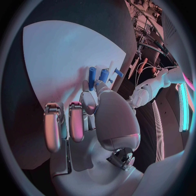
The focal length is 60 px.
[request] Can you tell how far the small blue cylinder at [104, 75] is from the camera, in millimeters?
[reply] 147mm
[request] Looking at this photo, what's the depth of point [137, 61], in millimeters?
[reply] 1154mm
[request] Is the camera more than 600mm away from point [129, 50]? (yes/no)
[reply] No
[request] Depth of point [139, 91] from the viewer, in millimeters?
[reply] 294mm
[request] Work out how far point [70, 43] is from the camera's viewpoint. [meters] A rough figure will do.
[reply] 0.07m
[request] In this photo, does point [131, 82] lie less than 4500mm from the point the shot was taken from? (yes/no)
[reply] Yes
